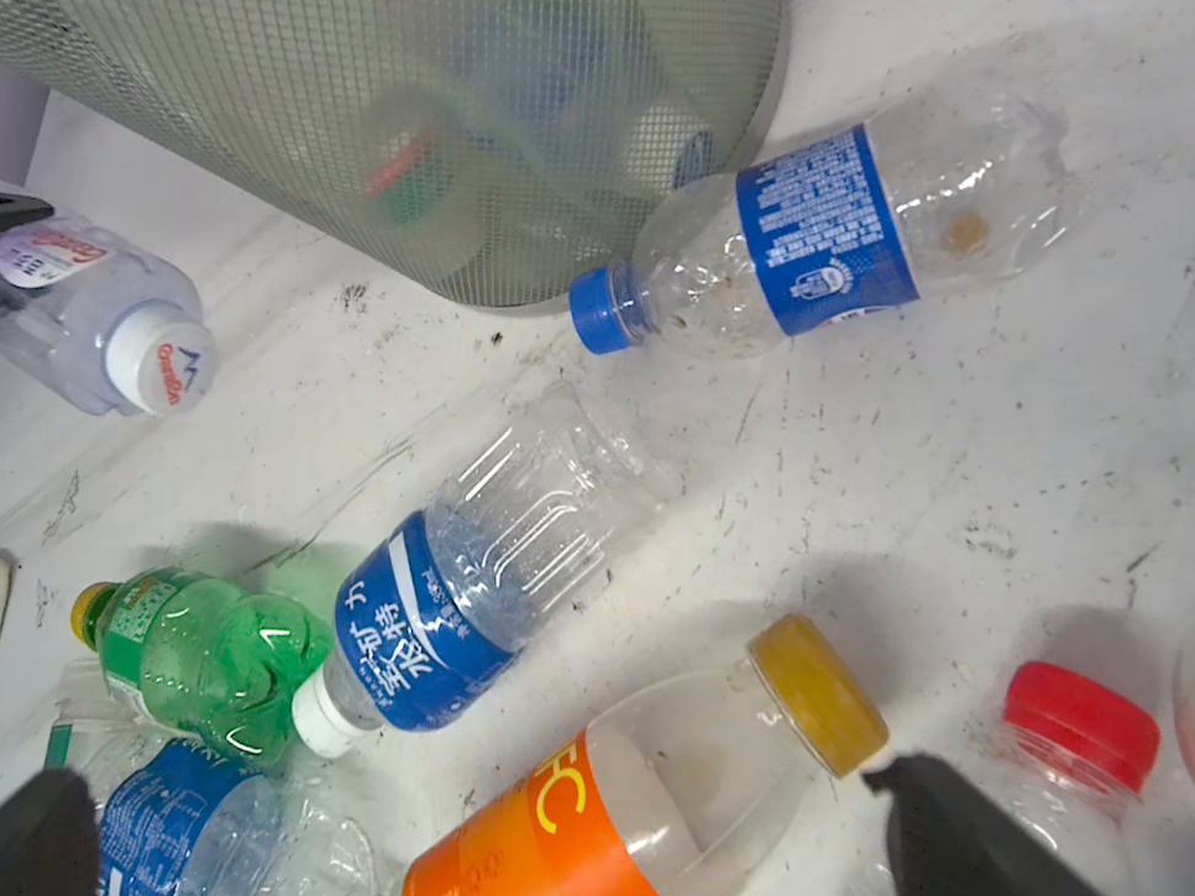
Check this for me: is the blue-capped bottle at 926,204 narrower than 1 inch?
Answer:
No
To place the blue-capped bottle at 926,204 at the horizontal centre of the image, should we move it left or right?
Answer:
Left
